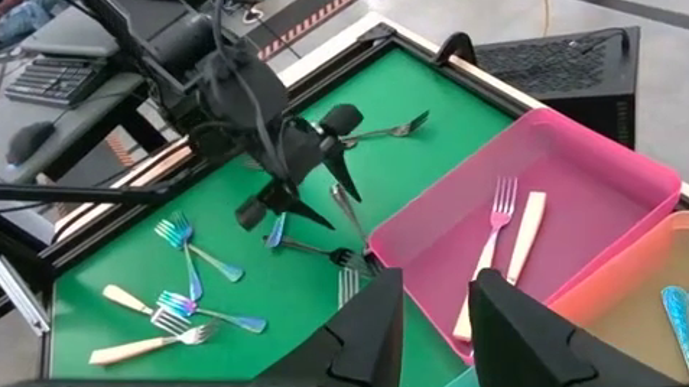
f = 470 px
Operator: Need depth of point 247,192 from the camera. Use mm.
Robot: 765 mm.
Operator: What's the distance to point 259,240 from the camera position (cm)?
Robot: 67.6 cm.
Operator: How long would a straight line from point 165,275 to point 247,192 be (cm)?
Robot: 17.2 cm.
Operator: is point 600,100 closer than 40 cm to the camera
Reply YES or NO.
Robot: NO.
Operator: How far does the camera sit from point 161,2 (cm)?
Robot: 50.3 cm.
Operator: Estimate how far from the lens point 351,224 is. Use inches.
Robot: 24.4 in.
